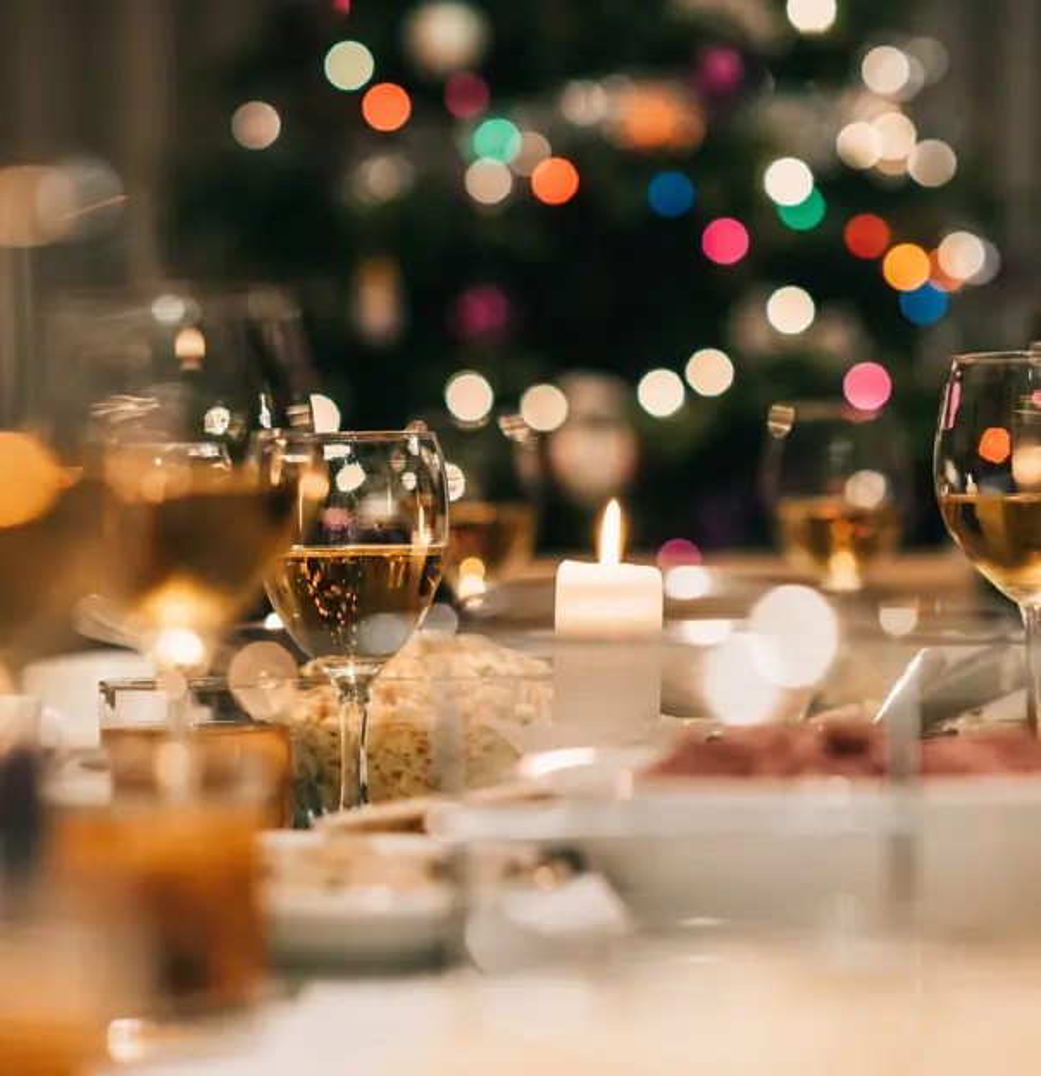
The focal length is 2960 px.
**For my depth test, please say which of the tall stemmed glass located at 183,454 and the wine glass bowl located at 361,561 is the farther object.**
Farther: the wine glass bowl

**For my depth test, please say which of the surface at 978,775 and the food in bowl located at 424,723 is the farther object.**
Farther: the food in bowl located at 424,723

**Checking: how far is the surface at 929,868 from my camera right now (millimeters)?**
Around 1139 mm.

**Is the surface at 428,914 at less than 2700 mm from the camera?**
yes

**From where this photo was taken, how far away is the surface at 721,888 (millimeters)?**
1143 mm.

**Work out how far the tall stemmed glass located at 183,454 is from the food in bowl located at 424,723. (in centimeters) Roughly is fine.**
Best guess: 25 cm.

